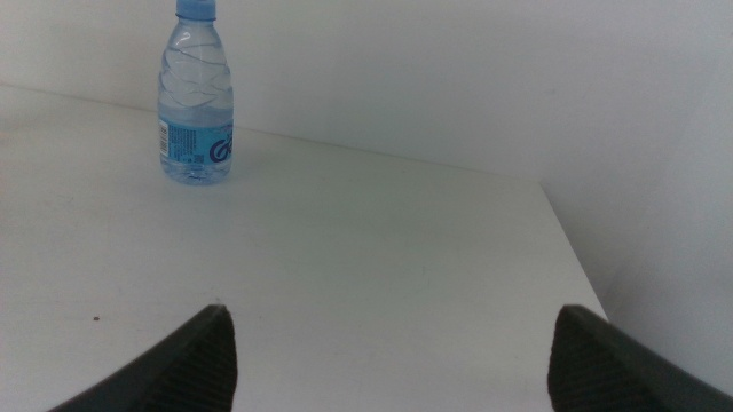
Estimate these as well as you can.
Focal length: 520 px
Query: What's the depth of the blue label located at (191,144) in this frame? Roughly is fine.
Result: 48cm
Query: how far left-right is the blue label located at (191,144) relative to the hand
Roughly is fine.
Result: Left by 17cm
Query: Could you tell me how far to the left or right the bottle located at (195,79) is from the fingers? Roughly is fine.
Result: Left by 16cm
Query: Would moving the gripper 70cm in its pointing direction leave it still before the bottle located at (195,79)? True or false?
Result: False
